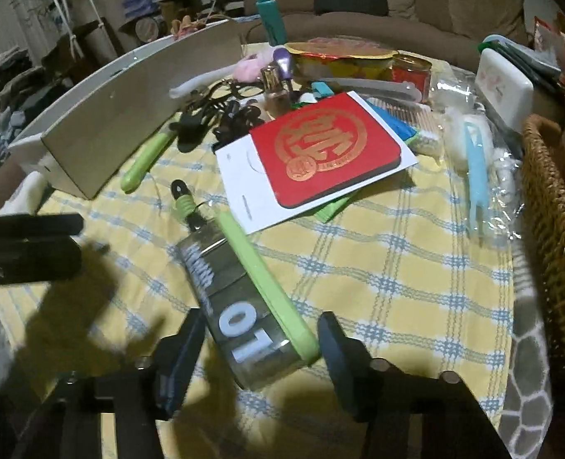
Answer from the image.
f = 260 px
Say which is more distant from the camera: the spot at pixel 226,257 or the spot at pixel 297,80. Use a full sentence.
In terms of distance to the camera, between the spot at pixel 226,257 and the spot at pixel 297,80 the larger belongs to the spot at pixel 297,80.
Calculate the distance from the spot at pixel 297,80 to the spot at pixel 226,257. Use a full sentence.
Measured point to point, the spot at pixel 297,80 and the spot at pixel 226,257 are 30.3 centimeters apart.
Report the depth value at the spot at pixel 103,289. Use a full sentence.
The scene depth at the spot at pixel 103,289 is 15.7 centimeters.
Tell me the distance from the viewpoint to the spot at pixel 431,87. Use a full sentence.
The depth of the spot at pixel 431,87 is 22.8 centimeters.
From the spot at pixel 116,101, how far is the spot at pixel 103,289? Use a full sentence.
The spot at pixel 103,289 lies at a distance from the spot at pixel 116,101 of about 21.4 centimeters.
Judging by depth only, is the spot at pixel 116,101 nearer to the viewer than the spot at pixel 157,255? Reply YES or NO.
NO
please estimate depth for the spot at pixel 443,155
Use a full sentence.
The distance from the camera to the spot at pixel 443,155 comes out to 19.4 centimeters.
